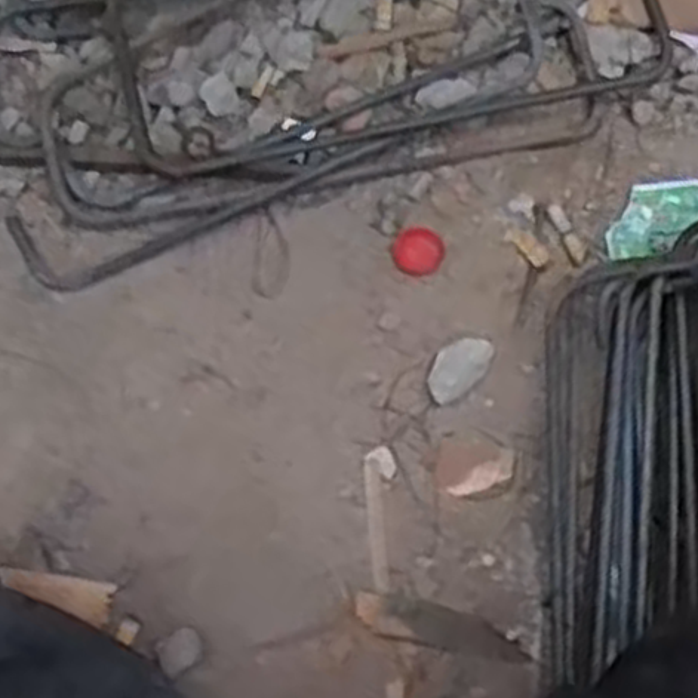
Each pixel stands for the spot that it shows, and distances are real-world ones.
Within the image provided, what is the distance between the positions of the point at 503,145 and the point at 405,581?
0.284 metres

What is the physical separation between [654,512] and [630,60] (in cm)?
30.8

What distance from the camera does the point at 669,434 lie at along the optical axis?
2.098ft

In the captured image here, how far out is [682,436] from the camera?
64.1 centimetres

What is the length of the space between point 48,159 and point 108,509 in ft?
0.726

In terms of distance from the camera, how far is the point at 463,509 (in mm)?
674

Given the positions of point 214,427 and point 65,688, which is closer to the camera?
point 65,688

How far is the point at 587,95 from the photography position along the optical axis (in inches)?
29.46

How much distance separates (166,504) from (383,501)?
12.5 cm

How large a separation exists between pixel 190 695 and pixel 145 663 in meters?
0.031

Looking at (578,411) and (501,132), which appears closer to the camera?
(578,411)

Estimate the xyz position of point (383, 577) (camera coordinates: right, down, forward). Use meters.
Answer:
(0.020, 0.130, 0.668)

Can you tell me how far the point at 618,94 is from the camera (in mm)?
748

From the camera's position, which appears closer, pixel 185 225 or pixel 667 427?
pixel 667 427

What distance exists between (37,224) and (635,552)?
0.409 metres

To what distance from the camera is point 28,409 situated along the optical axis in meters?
0.700

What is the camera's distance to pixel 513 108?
744 millimetres

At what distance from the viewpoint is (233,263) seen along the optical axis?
2.371 ft

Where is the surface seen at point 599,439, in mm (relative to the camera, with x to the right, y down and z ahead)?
(140, 50, 637)

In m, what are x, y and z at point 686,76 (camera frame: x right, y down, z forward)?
(0.225, -0.182, 0.747)

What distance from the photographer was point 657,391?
2.111 ft
